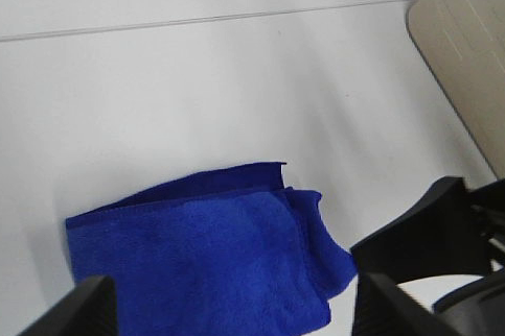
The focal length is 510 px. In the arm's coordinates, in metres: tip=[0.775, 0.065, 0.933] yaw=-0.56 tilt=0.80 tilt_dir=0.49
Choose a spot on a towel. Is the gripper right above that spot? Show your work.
Towel: at (226, 264)
Spot straight below the gripper: (57, 329)
Error right in the image ≈ 0.083 m
Error up in the image ≈ 0.037 m
Image right, in the arm's axes = (cos(yaw), sin(yaw)) = (cos(-0.56), sin(-0.56)) = (0.847, -0.531)
Image up, in the arm's axes = (-sin(yaw), cos(yaw)) = (0.531, 0.847)
Move = error right × image right + error up × image up = 0.083 × (0.847, -0.531) + 0.037 × (0.531, 0.847) = (0.090, -0.013) m
New position = tip + move = (0.775, 0.065) + (0.090, -0.013) = (0.865, 0.052) m
Distance to move = √(0.090² + (-0.013)²) = 0.091 m
Lined up (within 0.02 m)? 0.091 ≥ 0.02, so no
